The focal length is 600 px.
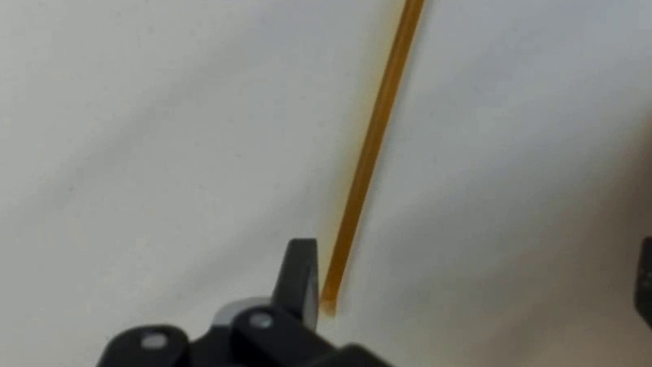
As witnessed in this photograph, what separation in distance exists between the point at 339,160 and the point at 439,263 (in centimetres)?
5.2

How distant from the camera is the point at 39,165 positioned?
0.635ft

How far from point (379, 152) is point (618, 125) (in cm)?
7.9

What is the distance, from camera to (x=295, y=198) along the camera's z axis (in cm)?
19.8

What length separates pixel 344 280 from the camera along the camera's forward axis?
0.209 meters

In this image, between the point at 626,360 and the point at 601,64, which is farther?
the point at 626,360

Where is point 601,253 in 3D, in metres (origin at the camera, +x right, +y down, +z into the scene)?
(0.098, 0.025, 0.206)

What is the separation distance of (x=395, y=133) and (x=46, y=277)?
0.412 feet

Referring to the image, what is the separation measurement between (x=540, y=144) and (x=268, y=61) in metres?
0.091

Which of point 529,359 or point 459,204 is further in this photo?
point 529,359

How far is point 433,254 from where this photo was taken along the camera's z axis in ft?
0.675

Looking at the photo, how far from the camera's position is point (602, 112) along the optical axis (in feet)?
0.619

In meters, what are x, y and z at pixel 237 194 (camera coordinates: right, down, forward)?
(-0.029, 0.004, 0.197)

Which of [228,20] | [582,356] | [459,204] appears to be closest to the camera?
[228,20]

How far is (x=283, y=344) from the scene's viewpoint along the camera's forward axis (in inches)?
4.28

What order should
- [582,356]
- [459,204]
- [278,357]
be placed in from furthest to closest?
[582,356] > [459,204] > [278,357]

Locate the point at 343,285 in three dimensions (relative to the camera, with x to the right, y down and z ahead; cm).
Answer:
(0.6, 3.6, 20.9)

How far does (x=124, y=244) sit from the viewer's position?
20.3 cm

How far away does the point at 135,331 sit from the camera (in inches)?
4.36

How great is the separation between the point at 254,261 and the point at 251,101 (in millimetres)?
55

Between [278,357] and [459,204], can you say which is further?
[459,204]

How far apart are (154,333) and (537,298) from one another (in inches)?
5.84

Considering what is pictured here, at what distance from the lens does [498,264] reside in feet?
0.679
